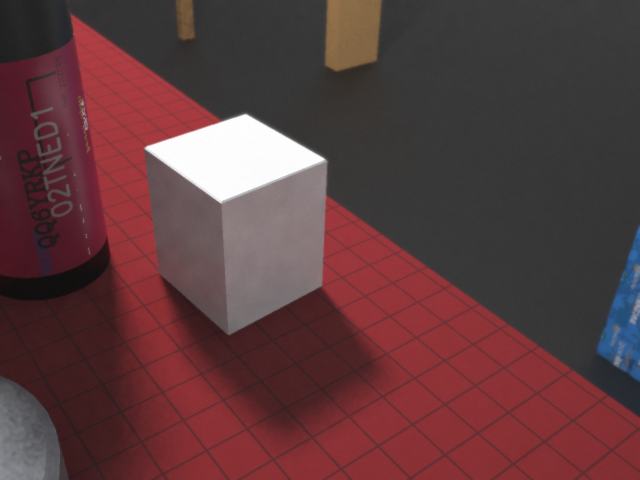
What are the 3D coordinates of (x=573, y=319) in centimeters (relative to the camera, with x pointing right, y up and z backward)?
(64.0, -20.1, -181.8)

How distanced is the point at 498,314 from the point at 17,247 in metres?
1.599

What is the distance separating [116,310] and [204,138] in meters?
0.099

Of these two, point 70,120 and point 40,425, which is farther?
point 70,120

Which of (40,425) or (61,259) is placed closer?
(40,425)

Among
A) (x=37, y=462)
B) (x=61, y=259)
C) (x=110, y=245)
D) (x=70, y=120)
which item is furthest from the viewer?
(x=110, y=245)

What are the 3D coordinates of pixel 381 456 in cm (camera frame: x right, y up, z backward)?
(2.6, -9.0, -30.0)

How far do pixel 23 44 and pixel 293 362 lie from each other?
185mm

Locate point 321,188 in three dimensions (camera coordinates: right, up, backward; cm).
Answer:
(0.1, 2.5, -35.3)

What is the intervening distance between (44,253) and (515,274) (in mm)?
1742

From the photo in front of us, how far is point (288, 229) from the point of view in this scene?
350 millimetres

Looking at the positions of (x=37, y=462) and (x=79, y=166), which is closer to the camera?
(x=37, y=462)

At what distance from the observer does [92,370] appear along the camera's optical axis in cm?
33.5

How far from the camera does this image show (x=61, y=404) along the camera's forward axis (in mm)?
317

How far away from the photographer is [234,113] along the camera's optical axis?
2746mm

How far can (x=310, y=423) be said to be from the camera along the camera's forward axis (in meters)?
0.313

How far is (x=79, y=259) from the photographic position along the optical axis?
37.4 cm

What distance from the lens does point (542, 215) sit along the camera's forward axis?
2217mm

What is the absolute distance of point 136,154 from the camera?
50.7 centimetres

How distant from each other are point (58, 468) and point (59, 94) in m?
0.166

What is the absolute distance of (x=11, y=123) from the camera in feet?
1.046

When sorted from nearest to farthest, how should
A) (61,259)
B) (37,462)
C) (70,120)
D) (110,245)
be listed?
(37,462), (70,120), (61,259), (110,245)
